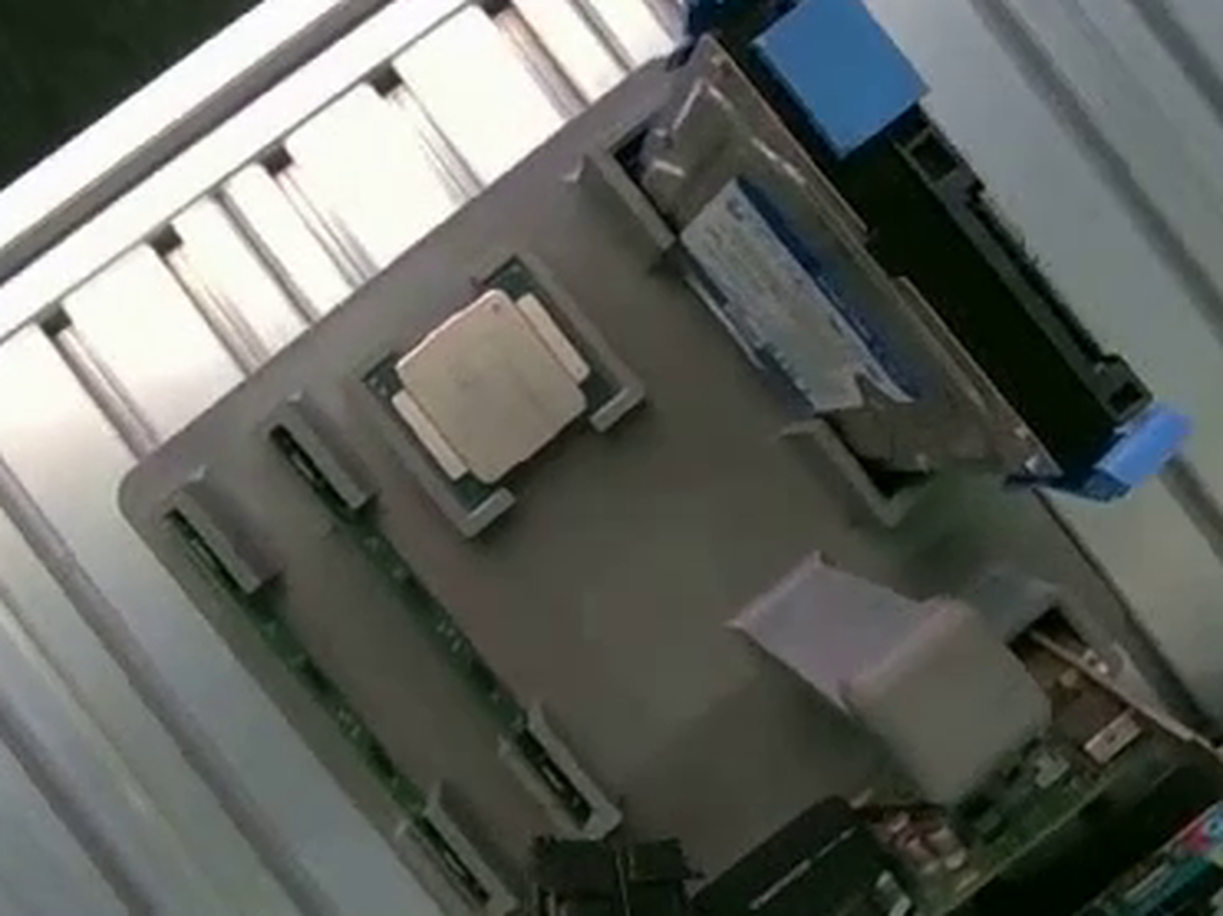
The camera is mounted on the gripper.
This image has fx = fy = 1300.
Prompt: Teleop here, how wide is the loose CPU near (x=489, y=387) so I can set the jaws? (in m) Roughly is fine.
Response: 0.05 metres

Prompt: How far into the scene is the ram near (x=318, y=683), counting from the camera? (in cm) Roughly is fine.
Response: About 36 centimetres from the camera.

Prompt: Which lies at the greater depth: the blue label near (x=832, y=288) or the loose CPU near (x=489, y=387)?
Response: The loose CPU is more distant.

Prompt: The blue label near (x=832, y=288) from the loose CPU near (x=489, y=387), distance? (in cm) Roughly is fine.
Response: About 12 centimetres apart.

